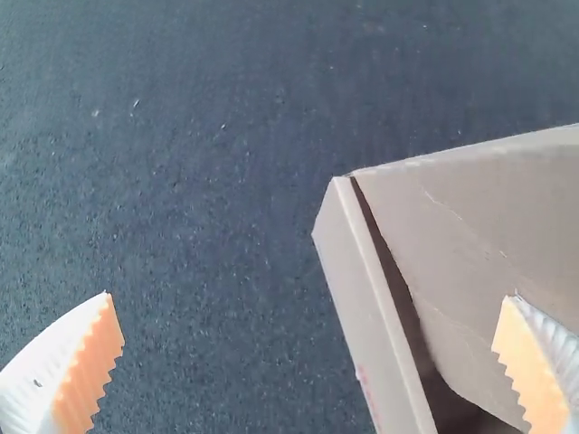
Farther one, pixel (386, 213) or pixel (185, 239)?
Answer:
Pixel (185, 239).
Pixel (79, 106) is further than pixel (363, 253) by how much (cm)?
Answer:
~9.0 centimetres.
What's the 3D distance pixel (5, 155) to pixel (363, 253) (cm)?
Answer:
~23.0 centimetres.
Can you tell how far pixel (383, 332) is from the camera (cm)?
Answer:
~17.2 centimetres.
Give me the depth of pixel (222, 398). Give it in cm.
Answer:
~23.3 centimetres.
